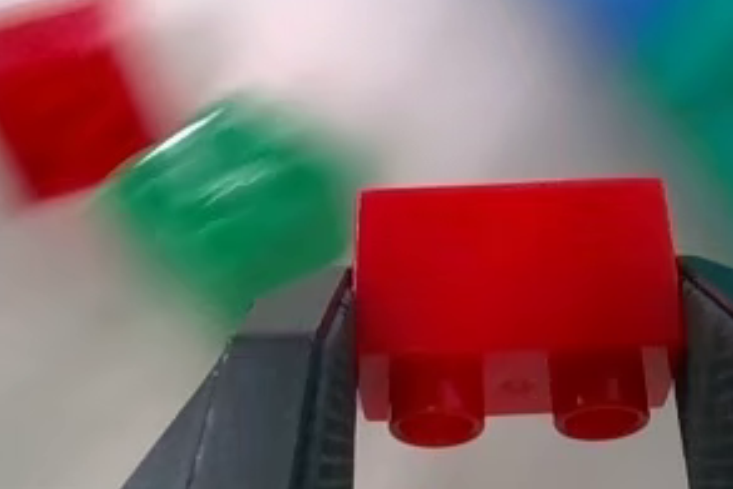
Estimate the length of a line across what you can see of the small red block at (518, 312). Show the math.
True span ≈ 2.4 cm
Edges: (513, 184), (523, 415)
Span in the image = √((523 − 513)² + (415 − 184)²) = 231 px
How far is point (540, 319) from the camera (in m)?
0.093
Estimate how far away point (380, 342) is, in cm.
9.3
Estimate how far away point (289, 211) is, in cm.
16.7
